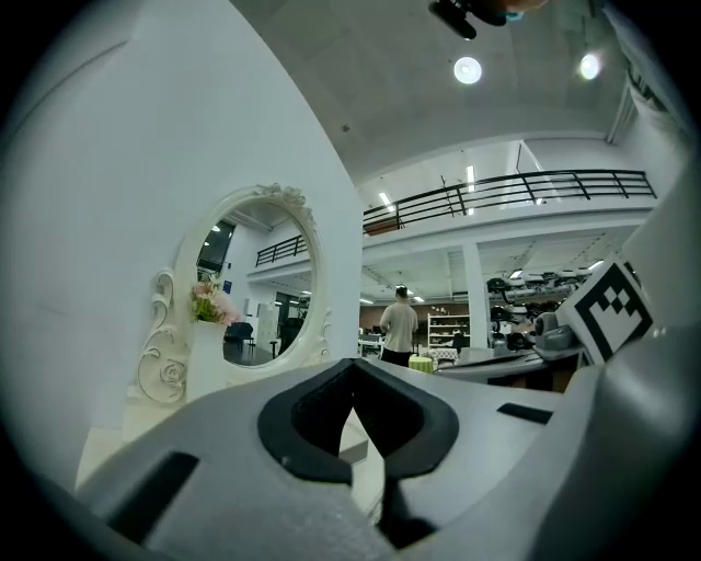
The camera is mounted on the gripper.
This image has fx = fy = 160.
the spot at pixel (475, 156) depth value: 303.0 cm
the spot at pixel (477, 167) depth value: 323.0 cm
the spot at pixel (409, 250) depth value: 268.5 cm
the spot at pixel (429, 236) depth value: 251.7 cm
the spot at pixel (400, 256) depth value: 292.3 cm
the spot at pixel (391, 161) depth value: 334.8 cm
